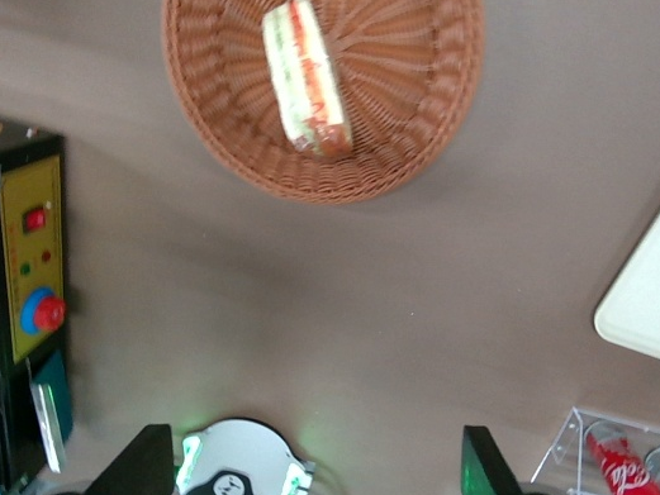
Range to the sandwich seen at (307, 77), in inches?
17.1 in
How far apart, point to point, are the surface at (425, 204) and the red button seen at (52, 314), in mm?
476 mm
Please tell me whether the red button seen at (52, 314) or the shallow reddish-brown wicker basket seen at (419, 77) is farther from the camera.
The red button
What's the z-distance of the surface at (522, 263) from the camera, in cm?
57.1 cm
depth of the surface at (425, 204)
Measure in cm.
56.0 cm
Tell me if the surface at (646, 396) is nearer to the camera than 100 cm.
Yes
